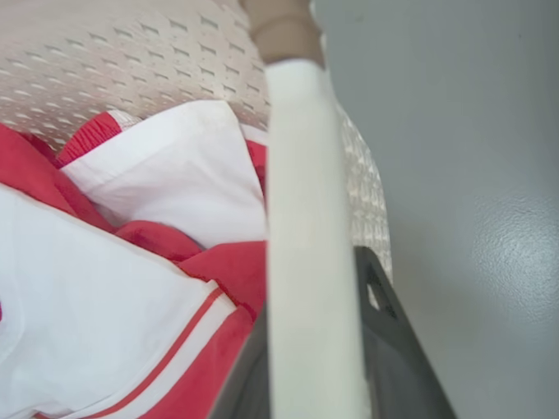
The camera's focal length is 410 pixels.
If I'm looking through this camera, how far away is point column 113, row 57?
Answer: The camera is 17.9 centimetres from point column 113, row 57.
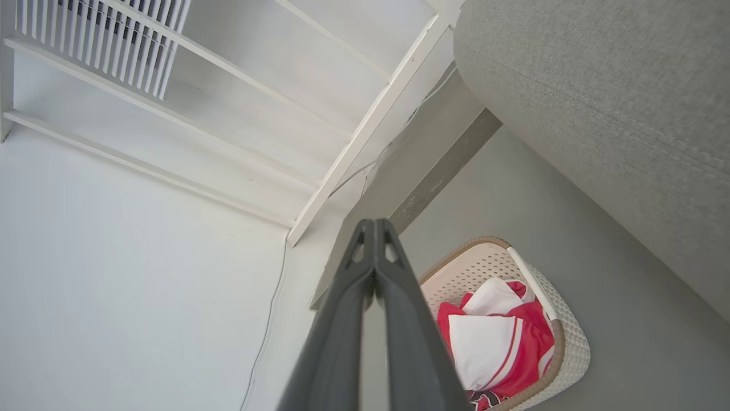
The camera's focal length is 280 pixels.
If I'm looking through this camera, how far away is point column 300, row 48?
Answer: The camera is 88.4 centimetres from point column 300, row 48.
